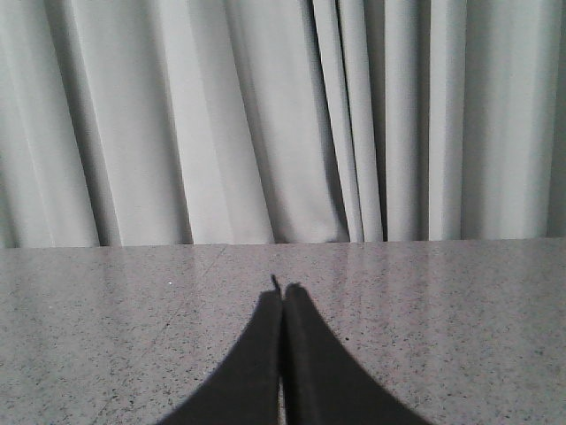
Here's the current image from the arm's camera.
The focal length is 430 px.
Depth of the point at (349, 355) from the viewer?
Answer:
3.2 inches
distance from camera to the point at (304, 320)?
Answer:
3.7 inches
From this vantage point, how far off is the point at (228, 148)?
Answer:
25.2 inches
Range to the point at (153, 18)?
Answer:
24.7 inches
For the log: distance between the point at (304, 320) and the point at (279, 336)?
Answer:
0.3 inches
